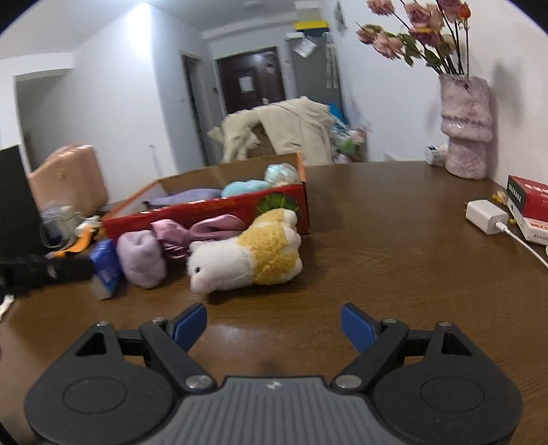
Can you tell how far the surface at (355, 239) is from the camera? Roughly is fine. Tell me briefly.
The camera is 1 foot from the surface at (355, 239).
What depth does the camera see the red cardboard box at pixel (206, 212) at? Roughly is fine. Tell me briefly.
1 foot.
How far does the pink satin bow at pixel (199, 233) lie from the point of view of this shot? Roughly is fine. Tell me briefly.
Looks like 1 foot.
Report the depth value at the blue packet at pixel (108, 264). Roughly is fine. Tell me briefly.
That's 1 foot.
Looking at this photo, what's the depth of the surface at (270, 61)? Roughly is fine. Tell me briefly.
Roughly 12 feet from the viewpoint.
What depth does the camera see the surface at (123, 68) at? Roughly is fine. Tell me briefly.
7 feet or so.
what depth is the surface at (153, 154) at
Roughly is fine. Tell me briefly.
Looks like 8 feet.
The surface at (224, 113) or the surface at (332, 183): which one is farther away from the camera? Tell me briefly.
That's the surface at (224, 113).
